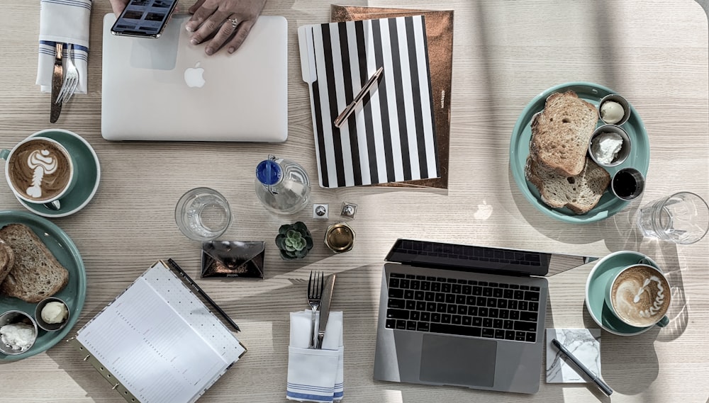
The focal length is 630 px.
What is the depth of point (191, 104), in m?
1.09
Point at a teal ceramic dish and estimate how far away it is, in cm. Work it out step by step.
Position in the image: (524, 150)
Opposite edges: (510, 151), (649, 154)
Apparent size = √((649 − 510)² + (154 − 151)²) = 139 px
Real size ≈ 24.8 cm
Distance from the camera = focal length × real size ÷ apparent size = 630 × 24.8 ÷ 139 = 112.4 cm
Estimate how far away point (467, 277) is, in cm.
110.3
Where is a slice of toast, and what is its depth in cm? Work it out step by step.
Position in the image: (563, 132)
Opposite edges: (555, 170), (572, 91)
Apparent size = √((572 − 555)² + (170 − 91)²) = 81 px
Real size ≈ 14.1 cm
Distance from the camera = focal length × real size ÷ apparent size = 630 × 14.1 ÷ 81 = 109.7 cm
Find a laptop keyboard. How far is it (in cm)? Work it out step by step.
Position in the image: (462, 307)
Opposite edges: (388, 299), (537, 315)
Apparent size = √((537 − 388)² + (315 − 299)²) = 150 px
Real size ≈ 26.3 cm
Distance from the camera = focal length × real size ÷ apparent size = 630 × 26.3 ÷ 150 = 110.5 cm
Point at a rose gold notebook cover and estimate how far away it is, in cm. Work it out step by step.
Position in the image: (436, 68)
Opposite edges: (400, 8), (447, 187)
Apparent size = √((447 − 400)² + (187 − 8)²) = 185 px
Real size ≈ 33.6 cm
Distance from the camera = focal length × real size ÷ apparent size = 630 × 33.6 ÷ 185 = 114.4 cm
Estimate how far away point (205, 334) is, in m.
1.08
